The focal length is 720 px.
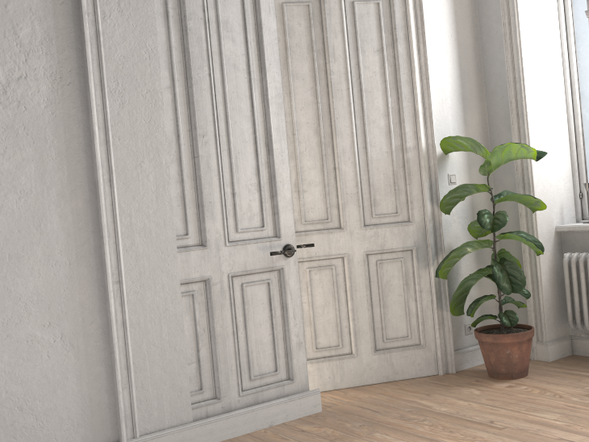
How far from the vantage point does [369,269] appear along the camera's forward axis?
15.9ft

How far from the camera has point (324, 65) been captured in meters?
4.81

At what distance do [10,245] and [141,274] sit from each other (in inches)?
26.0

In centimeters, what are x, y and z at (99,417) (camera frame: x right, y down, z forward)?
(-97, 98, 361)

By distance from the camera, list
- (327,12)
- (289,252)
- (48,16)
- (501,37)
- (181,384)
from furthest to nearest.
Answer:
(501,37)
(327,12)
(289,252)
(181,384)
(48,16)

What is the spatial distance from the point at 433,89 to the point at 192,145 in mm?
1914

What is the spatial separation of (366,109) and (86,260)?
2203mm

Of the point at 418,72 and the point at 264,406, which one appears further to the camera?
the point at 418,72

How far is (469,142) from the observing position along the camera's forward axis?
15.8 ft

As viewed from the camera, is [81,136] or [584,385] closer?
[81,136]

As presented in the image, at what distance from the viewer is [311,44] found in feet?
15.7

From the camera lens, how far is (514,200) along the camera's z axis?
4.79 meters

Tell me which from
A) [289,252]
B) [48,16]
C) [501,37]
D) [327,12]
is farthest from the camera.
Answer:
[501,37]

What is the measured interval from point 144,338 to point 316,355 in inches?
56.0

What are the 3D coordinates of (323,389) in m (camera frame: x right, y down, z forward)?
(0.20, 1.12, 4.78)

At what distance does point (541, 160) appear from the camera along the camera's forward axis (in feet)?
16.6

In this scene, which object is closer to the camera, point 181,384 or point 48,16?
point 48,16

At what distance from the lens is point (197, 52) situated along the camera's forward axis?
4.01 m

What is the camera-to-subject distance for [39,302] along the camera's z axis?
3.47 metres

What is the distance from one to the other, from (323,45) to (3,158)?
2281 millimetres

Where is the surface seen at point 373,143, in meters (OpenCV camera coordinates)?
(0.54, -0.53, 4.87)

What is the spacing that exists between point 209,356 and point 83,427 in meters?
0.76

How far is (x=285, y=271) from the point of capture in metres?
4.27
